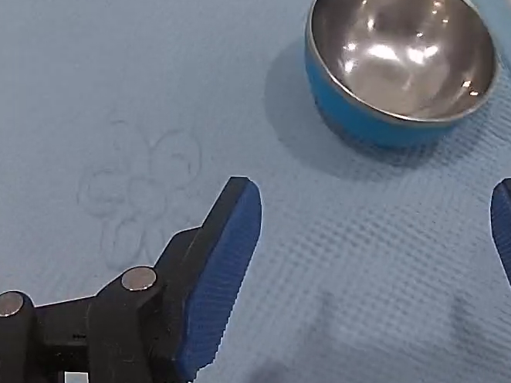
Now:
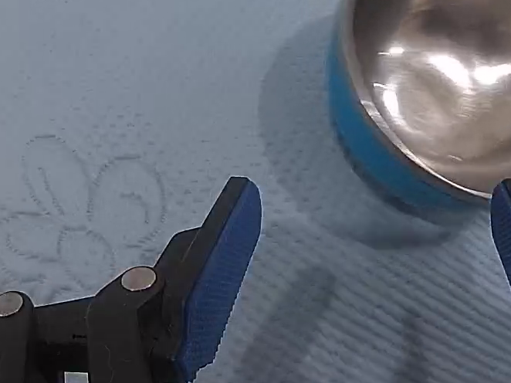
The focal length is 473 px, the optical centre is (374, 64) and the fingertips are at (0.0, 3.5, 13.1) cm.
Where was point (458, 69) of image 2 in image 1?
[396, 54]
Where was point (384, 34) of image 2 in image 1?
[339, 37]
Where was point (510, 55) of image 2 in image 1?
[432, 40]
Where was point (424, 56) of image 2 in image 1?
[371, 49]
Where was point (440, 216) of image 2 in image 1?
[400, 163]
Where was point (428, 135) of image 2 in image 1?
[380, 101]
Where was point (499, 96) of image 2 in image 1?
[428, 68]
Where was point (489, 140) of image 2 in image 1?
[423, 97]
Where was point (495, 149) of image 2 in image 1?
[427, 102]
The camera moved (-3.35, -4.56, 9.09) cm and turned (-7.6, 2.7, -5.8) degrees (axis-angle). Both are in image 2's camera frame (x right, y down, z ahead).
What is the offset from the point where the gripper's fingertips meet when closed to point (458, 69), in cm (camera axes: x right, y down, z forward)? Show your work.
In image 1: (396, 54)
Lens distortion: small
Without the rotation = (396, 54) rotated by (7.6, -2.7, 5.8) degrees = (378, -8)
Parallax in x = 378 − 458 = -80 px
Pixels from centre = 378 − 374 = 4 px
Depth = (focal length × move right − pixels from centre × move ahead) / parallax = (473 × (-3.35) − 4 × 9.09) / (-80) = (-1584.55 − 36.36) / (-80) = -1620.91 / (-80) = 20.3 cm
Right of the camera = (x − centre x) × depth / focal length = (458 − 374) × 20.3 / 473 = 3.6 cm
Down from the camera = (y − centre y) × depth / focal length = (69 − 64) × 20.3 / 473 = 0.2 cm
From the fingertips = (right, down, depth) − fingertips = (3.6, 0.2, 20.3) − (0.0, 3.5, 13.1) = (3.6, -3.3, 7.2) cm
Would the fingertips close on that exact spot? no
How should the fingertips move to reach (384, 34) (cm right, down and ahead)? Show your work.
In image 1: (339, 37)
Lens distortion: small
Without the rotation = (339, 37) rotated by (7.6, -2.7, 5.8) degrees = (322, -32)
Parallax in y = -32 − 34 = -66 px
Pixels from centre = -32 − 64 = -96 px
Depth = (focal length × move down − pixels from centre × move ahead) / parallax = (473 × (-4.56) − (-96) × 9.09) / (-66) = (-2156.88 − (-872.64)) / (-66) = -1284.24 / (-66) = 19.5 cm
Right of the camera = (x − centre x) × depth / focal length = (384 − 374) × 19.5 / 473 = 0.4 cm
Down from the camera = (y − centre y) × depth / focal length = (34 − 64) × 19.5 / 473 = -1.2 cm
From the fingertips = (right, down, depth) − fingertips = (0.4, -1.2, 19.5) − (0.0, 3.5, 13.1) = (0.4, -4.7, 6.4) cm
Would the fingertips close on that exact spot? no
